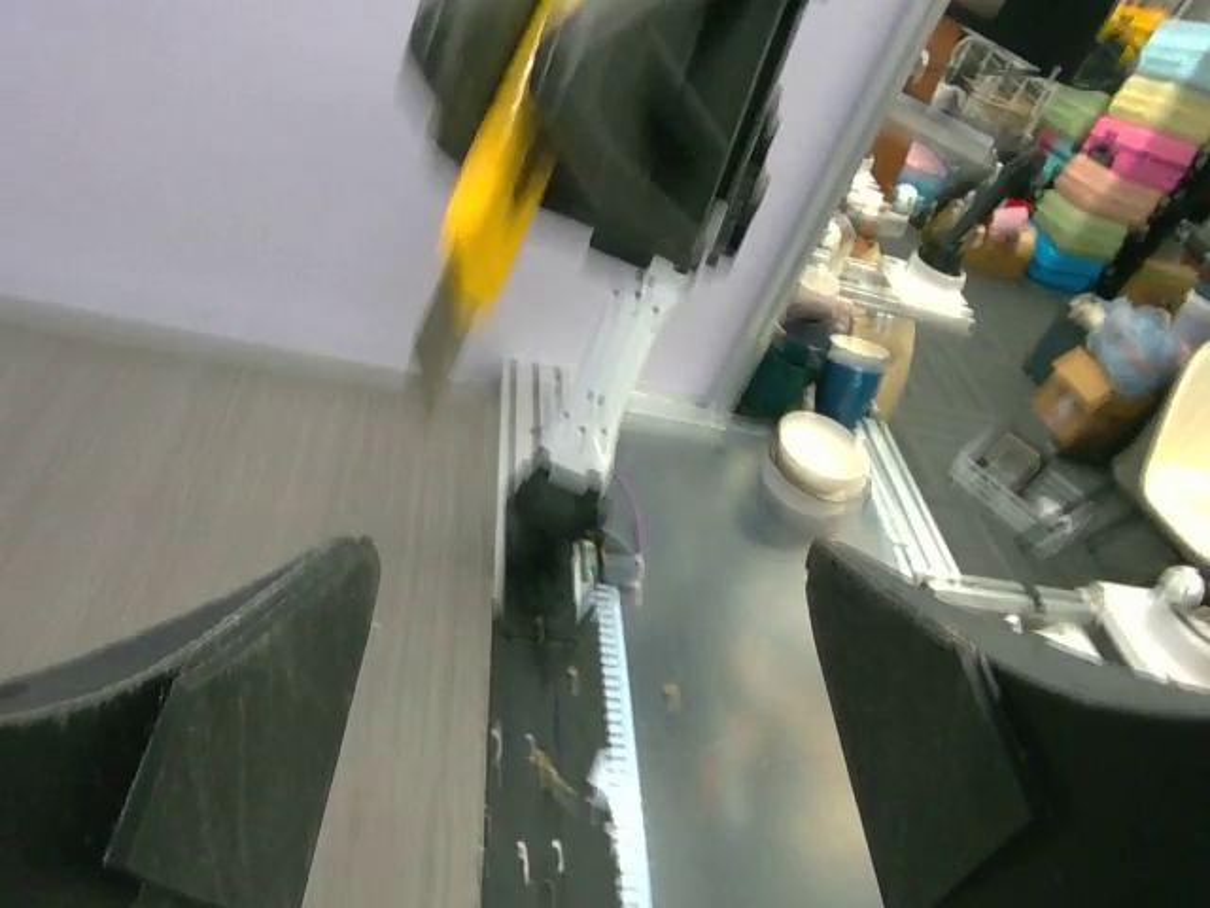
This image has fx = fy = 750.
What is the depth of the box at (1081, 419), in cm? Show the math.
Physical span ≈ 31.5 cm
Opposite edges: (1063, 448), (1109, 379)
Span in pixels = √((1109 − 1063)² + (448 − 379)²) = 83 px
Depth = focal length × physical span ÷ span in pixels = 750 × 31.5 ÷ 83 = 284.6 cm
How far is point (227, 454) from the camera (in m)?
0.74
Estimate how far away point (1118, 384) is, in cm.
282.7
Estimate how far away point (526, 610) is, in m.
0.70
